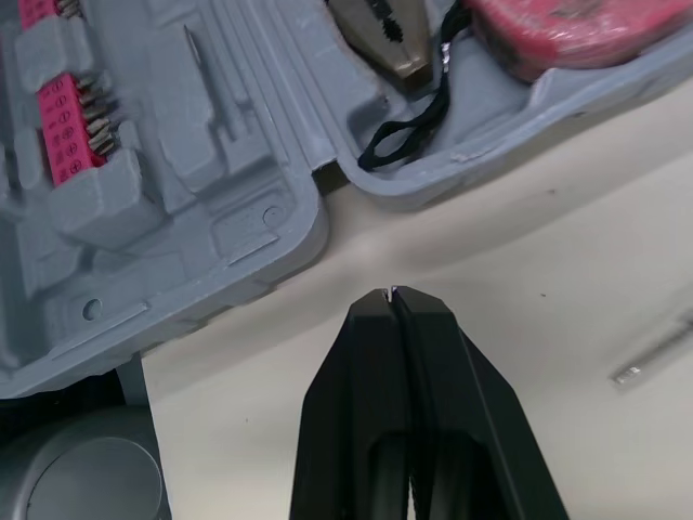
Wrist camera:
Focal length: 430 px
- Tell me how far into the scene the spot at (109, 256) sits, measured from the camera. Tell me briefly.
- The spot at (109, 256) sits about 0.154 metres away.
- Compute the depth of the spot at (624, 91) in camera coordinates. Tell me briefly.
- About 0.108 metres.
- What distance is the spot at (20, 358) from the camera at? Tell me briefly.
- 0.135 metres from the camera.
- How far is the spot at (369, 238) from where the picture was taken? Tell me briefly.
- It's 0.147 metres away.
- Estimate the real-world distance between the spot at (624, 91) and the spot at (597, 319). Tell me briefly.
- The distance is about 0.063 metres.
- Which is at less depth: the spot at (197, 24) or the spot at (412, 94)? Tell me briefly.
- The spot at (412, 94), it seems.
- How far is the spot at (597, 319) from me, looking through this camera? Tell me briefly.
- I'd say 0.124 metres.
- what's the real distance the spot at (412, 94) to the spot at (20, 358)
Tell me briefly.
- approx 0.150 metres
